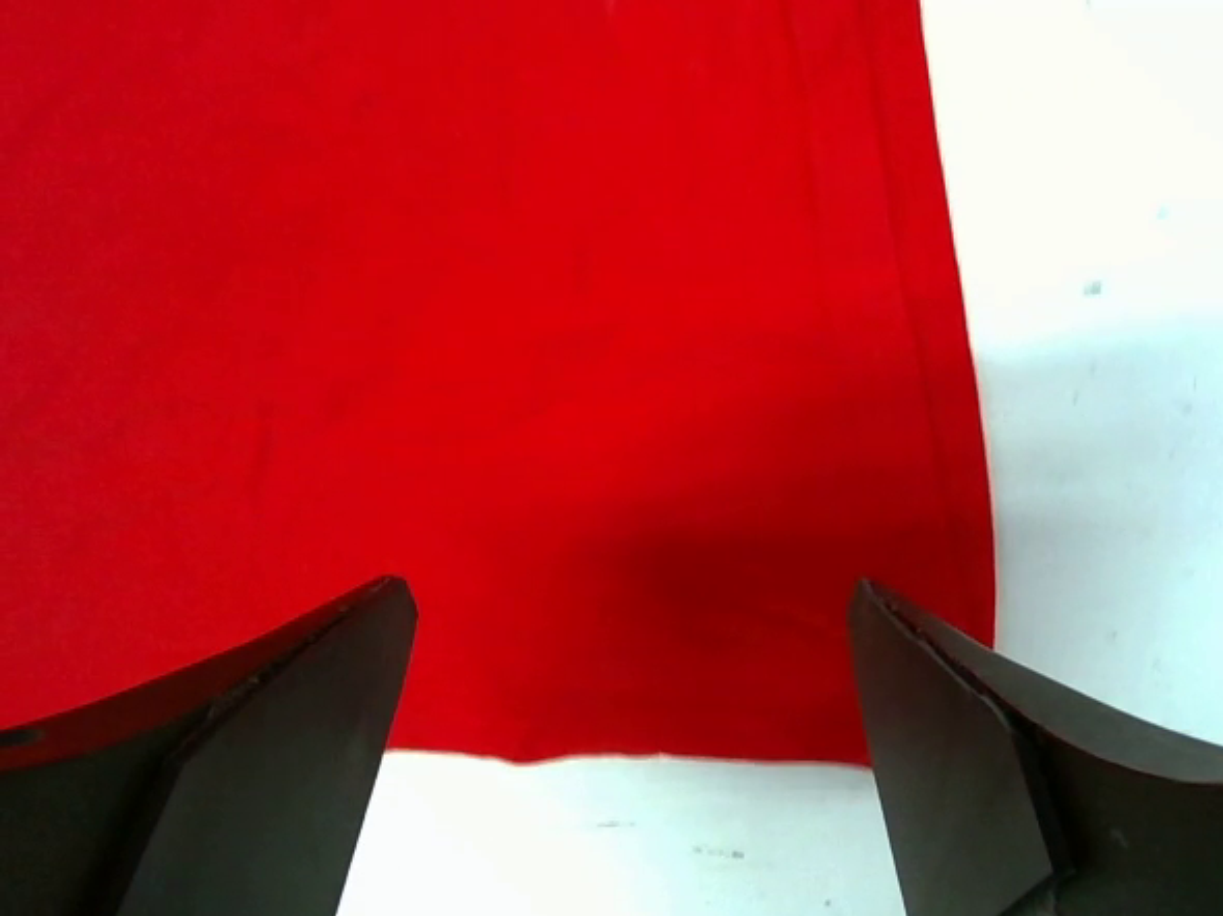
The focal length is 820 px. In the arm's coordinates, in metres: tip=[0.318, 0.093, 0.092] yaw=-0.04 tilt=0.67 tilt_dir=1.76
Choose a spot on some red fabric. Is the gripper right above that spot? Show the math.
Red fabric: pixel (542, 309)
Going straight down, the gripper lands at: (692, 500)
Offset right in the picture ≈ -0.042 m
Offset up in the picture ≈ 0.051 m
Picture right, in the arm's axes = (cos(yaw), sin(yaw)) = (cos(-0.04), sin(-0.04)) = (0.999, -0.040)
Picture up, in the arm's axes = (-sin(yaw), cos(yaw)) = (0.040, 0.999)
Move = offset right × picture right + offset up × picture up = -0.042 × (0.999, -0.040) + 0.051 × (0.040, 0.999) = (-0.040, 0.053) m
Target = tip + move = (0.318, 0.093) + (-0.040, 0.053) = (0.278, 0.146) m
Distance to move = √((-0.040)² + 0.053²) = 0.066 m
Lined up (within 0.02 m)? 0.066 ≥ 0.02, so no
